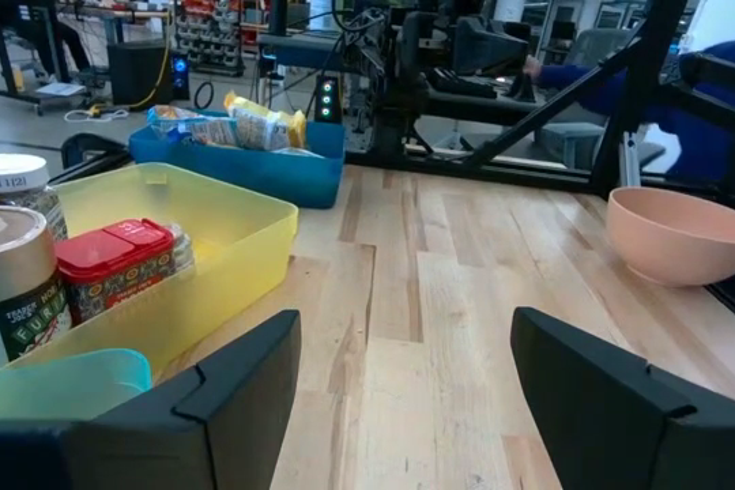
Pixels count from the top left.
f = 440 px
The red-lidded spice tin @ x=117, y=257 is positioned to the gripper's left.
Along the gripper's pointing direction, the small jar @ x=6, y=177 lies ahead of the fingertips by 17.7 centimeters.
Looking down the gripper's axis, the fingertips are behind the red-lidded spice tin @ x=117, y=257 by 13.6 centimeters.
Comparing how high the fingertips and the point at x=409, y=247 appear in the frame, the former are lower.
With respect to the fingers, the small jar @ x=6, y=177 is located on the left.
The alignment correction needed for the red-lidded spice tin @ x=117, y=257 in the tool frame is 15.3 centimeters to the left and 3.4 centimeters down.
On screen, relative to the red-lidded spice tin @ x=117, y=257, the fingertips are lower.
